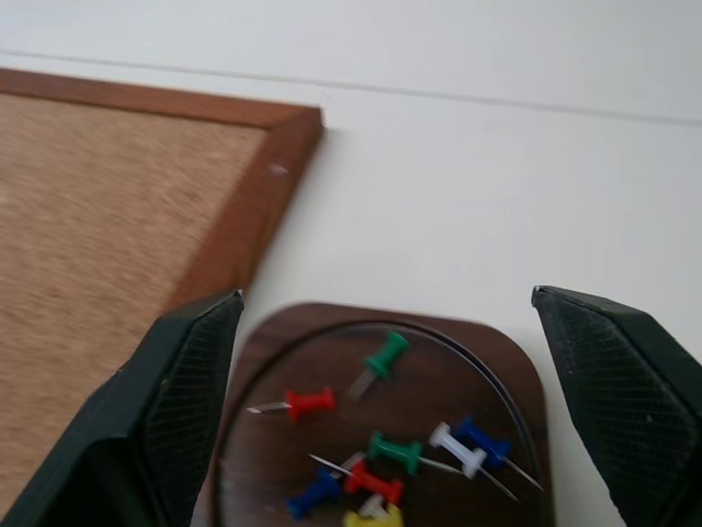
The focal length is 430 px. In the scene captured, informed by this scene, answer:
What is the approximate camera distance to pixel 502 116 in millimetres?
207

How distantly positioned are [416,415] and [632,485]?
0.196ft

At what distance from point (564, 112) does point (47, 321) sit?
23.9 centimetres

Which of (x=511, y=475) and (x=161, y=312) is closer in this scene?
(x=511, y=475)

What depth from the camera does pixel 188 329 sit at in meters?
0.072

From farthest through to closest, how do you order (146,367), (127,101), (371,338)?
(127,101) → (371,338) → (146,367)

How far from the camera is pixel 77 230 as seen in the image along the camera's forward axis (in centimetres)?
17.0

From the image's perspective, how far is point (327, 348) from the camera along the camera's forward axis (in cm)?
13.2

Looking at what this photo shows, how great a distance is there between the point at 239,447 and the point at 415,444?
1.92 inches

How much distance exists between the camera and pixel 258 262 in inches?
6.35

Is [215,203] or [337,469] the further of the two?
[215,203]

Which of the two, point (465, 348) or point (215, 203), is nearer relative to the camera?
point (465, 348)

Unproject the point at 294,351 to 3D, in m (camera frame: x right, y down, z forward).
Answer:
(-0.016, 0.026, 0.132)

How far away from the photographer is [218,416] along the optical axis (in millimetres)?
84

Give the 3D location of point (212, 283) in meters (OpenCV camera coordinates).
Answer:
(-0.046, 0.006, 0.148)

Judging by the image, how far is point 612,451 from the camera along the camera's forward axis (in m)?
0.074

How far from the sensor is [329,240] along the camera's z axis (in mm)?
167

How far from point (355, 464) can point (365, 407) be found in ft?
0.051

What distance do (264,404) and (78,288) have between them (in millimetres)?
85

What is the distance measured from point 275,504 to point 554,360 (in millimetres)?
78

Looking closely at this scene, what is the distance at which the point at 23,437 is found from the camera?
123 mm

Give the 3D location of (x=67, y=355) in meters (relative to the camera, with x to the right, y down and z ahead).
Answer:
(-0.090, 0.029, 0.137)

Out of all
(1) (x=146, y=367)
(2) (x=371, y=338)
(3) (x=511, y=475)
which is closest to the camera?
(1) (x=146, y=367)
